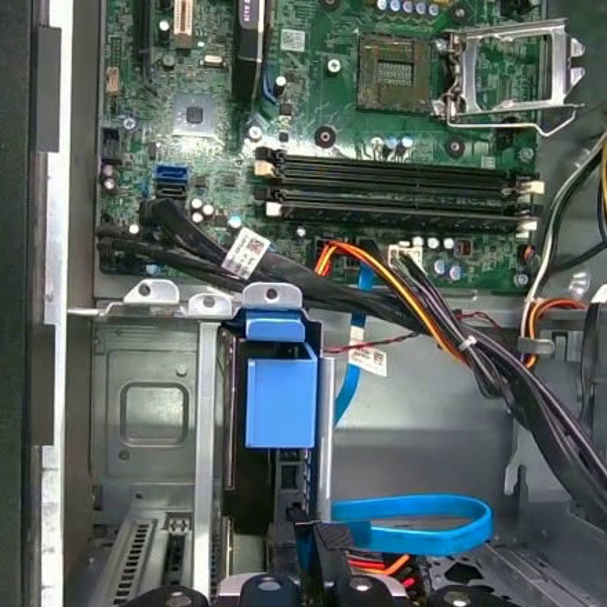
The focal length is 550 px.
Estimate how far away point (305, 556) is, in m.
0.160
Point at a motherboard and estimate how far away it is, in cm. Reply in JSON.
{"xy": [384, 123], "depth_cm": 30.6}
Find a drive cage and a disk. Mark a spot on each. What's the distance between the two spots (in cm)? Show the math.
Drive cage: pixel (156, 415), depth ≈ 31.1 cm
Disk: pixel (253, 476), depth ≈ 16.6 cm
Gap in the image plane ≈ 6.0 cm
Depth gap = 31.1 - 16.6 = 14.5 cm
Distance = √(gap in the image plane² + depth gap²) = √(6.0² + 14.5²) = 15.7 cm
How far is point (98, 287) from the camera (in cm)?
29.6
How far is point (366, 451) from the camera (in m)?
0.331
